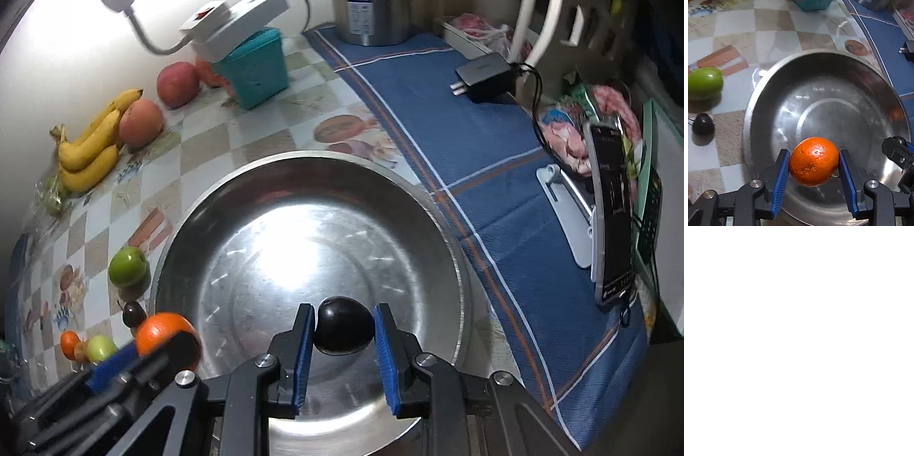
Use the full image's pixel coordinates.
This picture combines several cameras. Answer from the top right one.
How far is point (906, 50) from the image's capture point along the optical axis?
1.030ft

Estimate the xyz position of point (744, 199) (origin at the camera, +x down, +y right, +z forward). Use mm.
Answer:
(41, -27, 64)

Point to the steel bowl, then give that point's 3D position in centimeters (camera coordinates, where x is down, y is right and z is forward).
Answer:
[767, 94], at (-2.0, -3.6, 17.2)

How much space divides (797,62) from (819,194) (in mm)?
163

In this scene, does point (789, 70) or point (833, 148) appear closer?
point (833, 148)

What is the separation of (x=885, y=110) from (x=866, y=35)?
0.578 feet

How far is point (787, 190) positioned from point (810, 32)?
24.1 centimetres

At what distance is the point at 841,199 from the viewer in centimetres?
17.9

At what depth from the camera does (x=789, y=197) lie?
15.6 centimetres

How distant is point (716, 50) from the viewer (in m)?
0.193

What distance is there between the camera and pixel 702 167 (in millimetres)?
148

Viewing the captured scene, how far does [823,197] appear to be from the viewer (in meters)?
0.175

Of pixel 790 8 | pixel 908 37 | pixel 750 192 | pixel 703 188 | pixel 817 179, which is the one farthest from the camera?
pixel 908 37

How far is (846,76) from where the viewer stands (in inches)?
9.02

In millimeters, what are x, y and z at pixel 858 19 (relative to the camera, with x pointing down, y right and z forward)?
(-221, 131, 314)

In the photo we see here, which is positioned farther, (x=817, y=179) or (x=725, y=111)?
(x=725, y=111)

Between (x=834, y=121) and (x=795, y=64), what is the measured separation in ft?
0.296

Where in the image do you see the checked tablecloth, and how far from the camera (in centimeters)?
(773, 42), 22.1 centimeters

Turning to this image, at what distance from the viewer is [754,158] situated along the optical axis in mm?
143
